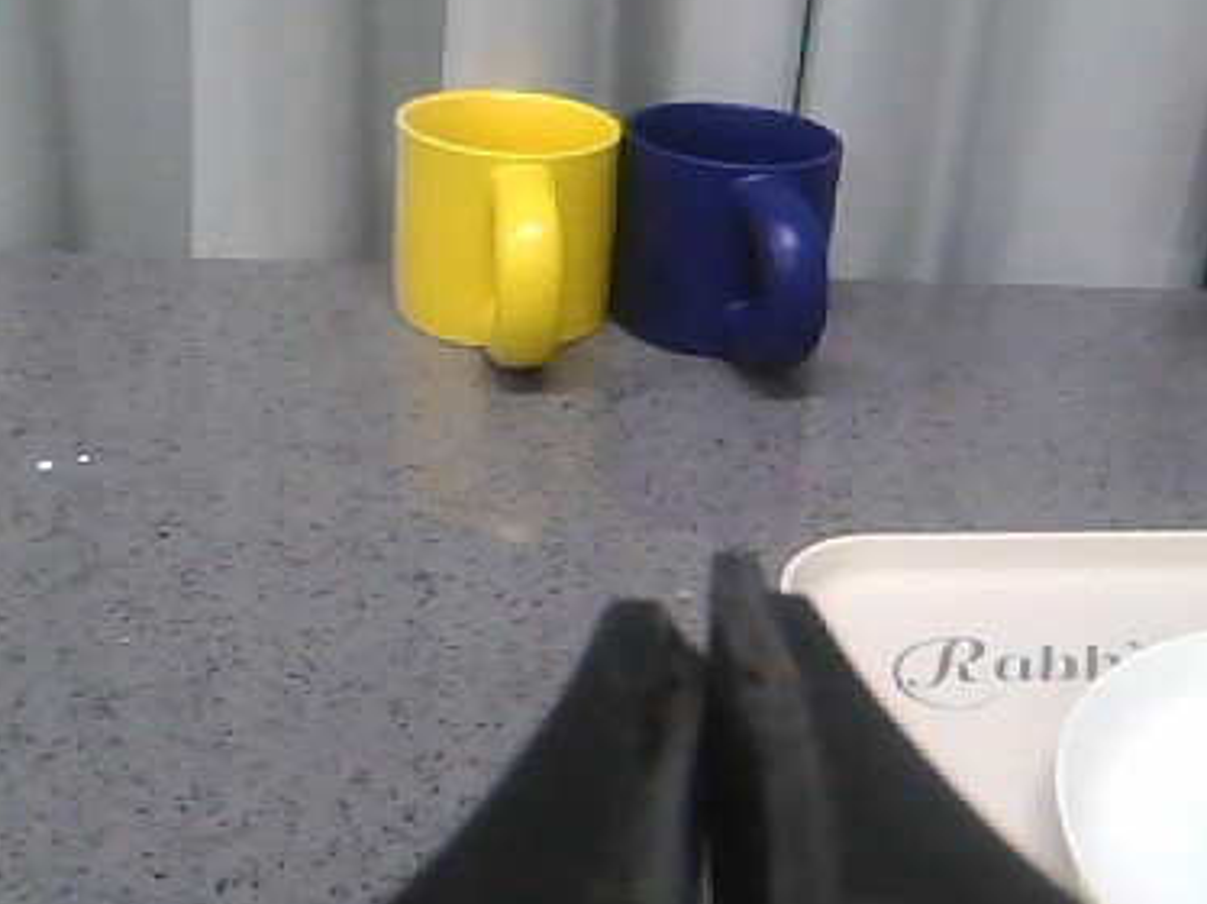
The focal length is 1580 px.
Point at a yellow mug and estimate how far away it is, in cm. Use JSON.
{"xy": [508, 172], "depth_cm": 57.5}
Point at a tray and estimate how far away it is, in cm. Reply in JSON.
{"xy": [973, 631], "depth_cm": 45.8}
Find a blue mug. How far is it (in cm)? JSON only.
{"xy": [730, 185], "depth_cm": 58.9}
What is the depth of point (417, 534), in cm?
48.4
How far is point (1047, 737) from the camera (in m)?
0.418
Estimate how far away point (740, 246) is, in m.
0.597
